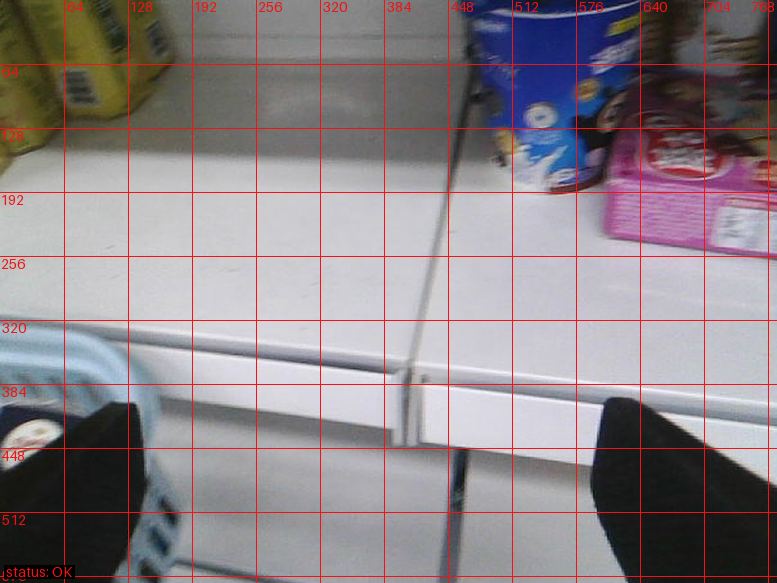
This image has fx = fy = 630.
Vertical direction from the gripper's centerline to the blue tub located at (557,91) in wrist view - up
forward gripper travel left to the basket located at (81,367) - 0.169 m
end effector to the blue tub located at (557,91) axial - 0.226 m
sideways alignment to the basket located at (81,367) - left 0.135 m
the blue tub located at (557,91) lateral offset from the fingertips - right 0.094 m
